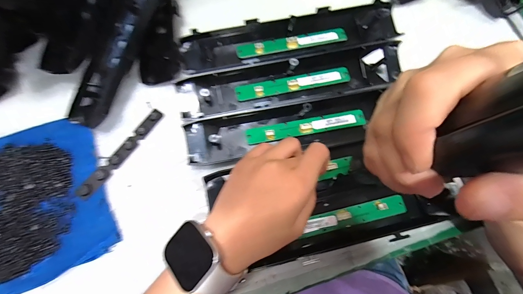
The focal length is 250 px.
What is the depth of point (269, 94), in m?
0.28
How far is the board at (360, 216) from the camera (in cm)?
26.2
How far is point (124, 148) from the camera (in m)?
0.28
